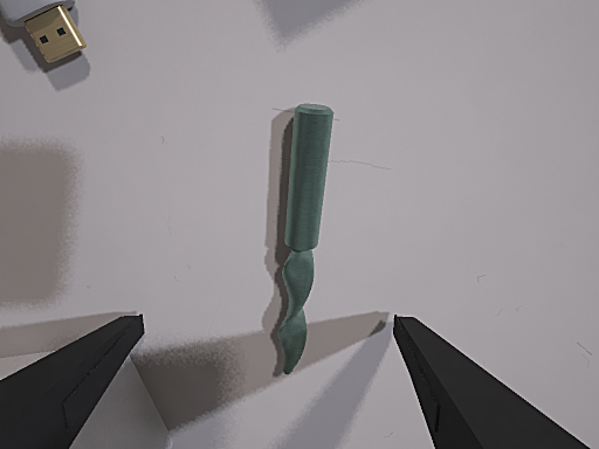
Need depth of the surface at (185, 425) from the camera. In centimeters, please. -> 12.2
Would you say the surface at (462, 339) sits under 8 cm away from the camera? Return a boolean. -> False
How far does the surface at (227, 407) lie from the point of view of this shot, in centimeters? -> 11.8
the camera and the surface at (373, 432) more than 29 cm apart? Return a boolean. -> False
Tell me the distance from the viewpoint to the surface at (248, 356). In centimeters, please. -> 10.8
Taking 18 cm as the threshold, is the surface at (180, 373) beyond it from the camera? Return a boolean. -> False
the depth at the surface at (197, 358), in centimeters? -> 10.9
